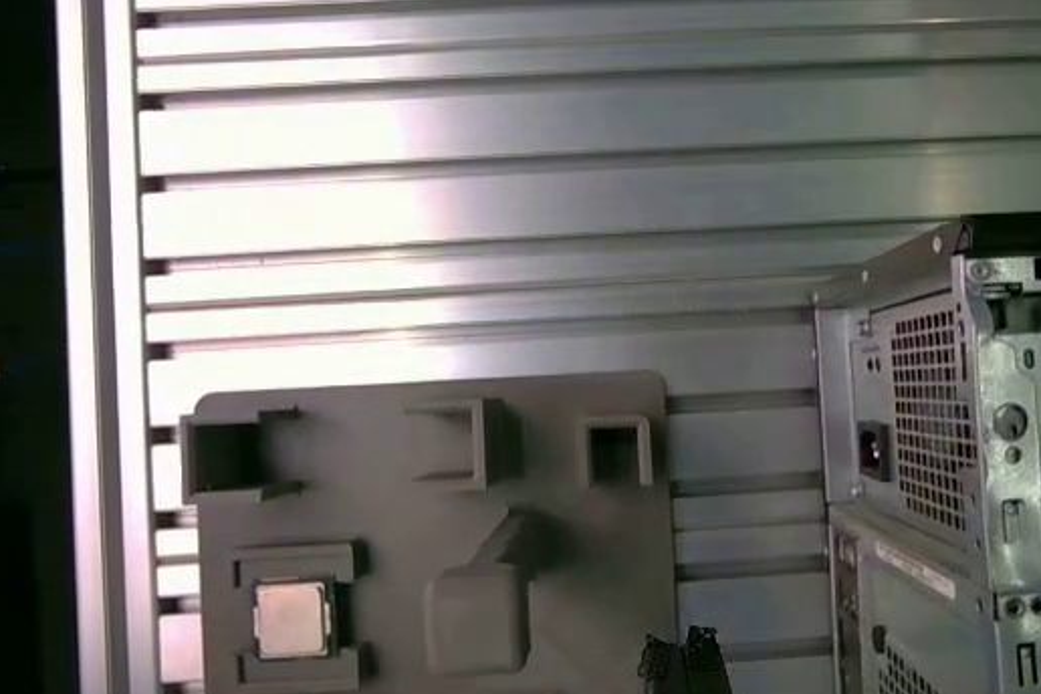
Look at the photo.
Prompt: How wide should I open the fingers to get around the cpu?
Options: 1.8 centimetres | 13.5 centimetres | 3.5 centimetres | 6.9 centimetres
Response: 3.5 centimetres

Prompt: What's the camera depth reading for the cpu?
Options: 20.2 centimetres | 35.4 centimetres
Response: 35.4 centimetres

